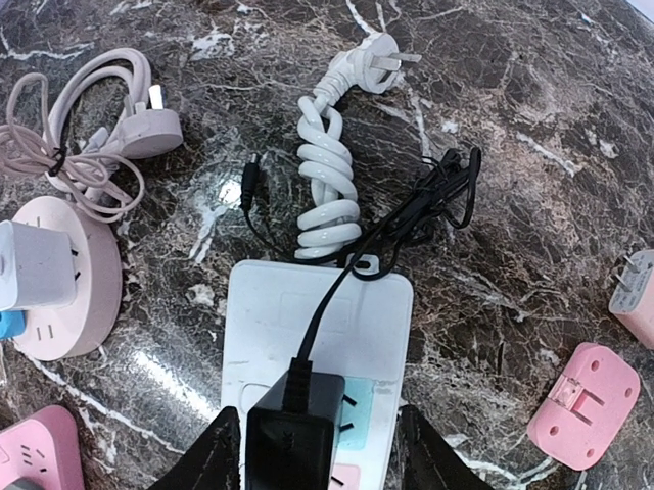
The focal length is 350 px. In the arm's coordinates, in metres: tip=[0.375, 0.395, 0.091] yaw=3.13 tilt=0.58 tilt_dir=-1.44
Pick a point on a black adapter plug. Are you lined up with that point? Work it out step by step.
Black adapter plug: at (297, 434)
Spot straight below the gripper: (318, 423)
Error right in the picture ≈ -0.006 m
Error up in the picture ≈ -0.002 m
Picture right, in the arm's axes = (cos(yaw), sin(yaw)) = (cos(3.13), sin(3.13)) = (-1.000, 0.012)
Picture up, in the arm's axes = (-sin(yaw), cos(yaw)) = (-0.012, -1.000)
Move = error right * picture right + error up * picture up = -0.006 * (-1.000, 0.012) + (-0.002) * (-0.012, -1.000) = (0.006, 0.002) m
New position = tip + move = (0.375, 0.395) + (0.006, 0.002) = (0.381, 0.397) m
Distance to move = sqrt(0.006^2 + 0.002^2) = 0.006 m
Lined up (within 0.02 m)? 0.006 < 0.02, so yes
